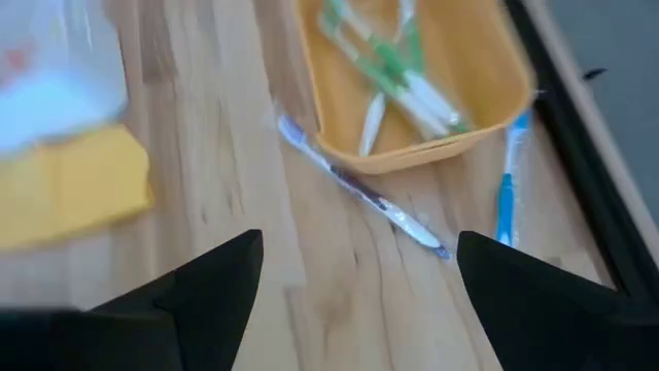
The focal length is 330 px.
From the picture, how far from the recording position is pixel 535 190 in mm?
268

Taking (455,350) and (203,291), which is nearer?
(203,291)

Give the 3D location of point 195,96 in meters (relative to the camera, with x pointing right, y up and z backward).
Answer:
(-0.135, 0.093, -0.335)

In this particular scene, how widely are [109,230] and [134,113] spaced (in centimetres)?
12.0

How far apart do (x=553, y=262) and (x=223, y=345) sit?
264 mm

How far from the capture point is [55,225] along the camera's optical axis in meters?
0.31

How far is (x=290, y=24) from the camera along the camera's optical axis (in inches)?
13.49

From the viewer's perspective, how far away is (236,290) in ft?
0.27

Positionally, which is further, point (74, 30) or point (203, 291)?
point (74, 30)

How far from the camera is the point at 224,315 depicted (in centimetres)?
7.7

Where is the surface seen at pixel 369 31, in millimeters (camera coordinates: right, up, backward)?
(36, 142, -300)

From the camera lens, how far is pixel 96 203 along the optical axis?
1.026ft

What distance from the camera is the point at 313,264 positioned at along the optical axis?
0.907ft

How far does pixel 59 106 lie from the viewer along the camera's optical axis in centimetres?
29.1

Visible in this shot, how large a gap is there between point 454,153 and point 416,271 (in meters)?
0.10

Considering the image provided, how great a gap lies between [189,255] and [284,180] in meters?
0.11

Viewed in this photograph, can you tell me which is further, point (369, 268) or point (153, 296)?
point (369, 268)
